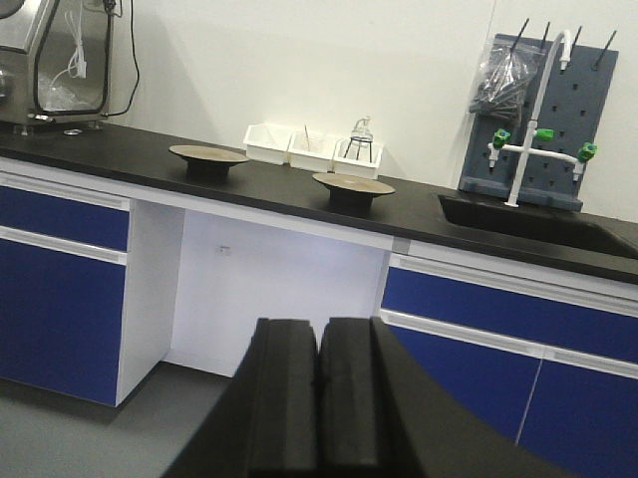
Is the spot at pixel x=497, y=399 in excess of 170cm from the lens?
no
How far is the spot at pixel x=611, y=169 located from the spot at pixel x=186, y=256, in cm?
150.9cm
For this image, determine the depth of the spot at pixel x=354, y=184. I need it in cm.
132.7cm
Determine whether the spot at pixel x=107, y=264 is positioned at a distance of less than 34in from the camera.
no
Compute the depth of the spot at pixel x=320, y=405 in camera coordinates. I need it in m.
0.084m
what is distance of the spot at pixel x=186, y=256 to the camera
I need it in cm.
166.2cm
